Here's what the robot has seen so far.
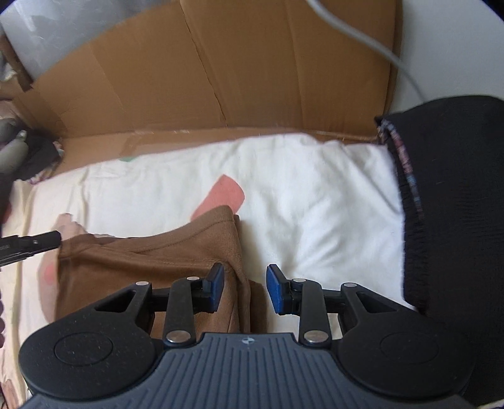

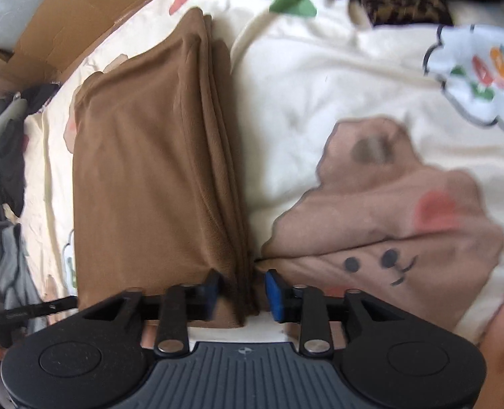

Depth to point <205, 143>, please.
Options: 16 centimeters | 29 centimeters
16 centimeters

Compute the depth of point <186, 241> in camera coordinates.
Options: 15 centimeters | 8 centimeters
15 centimeters

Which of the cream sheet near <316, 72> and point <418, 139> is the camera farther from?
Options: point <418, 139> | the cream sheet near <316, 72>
the cream sheet near <316, 72>

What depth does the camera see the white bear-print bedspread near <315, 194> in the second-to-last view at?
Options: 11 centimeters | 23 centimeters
23 centimeters

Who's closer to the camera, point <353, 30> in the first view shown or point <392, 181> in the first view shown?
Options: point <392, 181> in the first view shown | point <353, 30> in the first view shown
point <353, 30> in the first view shown

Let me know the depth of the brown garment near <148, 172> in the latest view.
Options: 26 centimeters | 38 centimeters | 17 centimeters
17 centimeters

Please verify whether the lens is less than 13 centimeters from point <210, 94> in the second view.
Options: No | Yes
No

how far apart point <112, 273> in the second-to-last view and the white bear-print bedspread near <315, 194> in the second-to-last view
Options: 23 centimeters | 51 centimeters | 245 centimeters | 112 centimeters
23 centimeters

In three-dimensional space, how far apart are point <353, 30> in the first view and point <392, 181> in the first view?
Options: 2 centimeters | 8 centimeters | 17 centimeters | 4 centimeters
17 centimeters

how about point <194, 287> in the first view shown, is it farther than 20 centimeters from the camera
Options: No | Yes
No

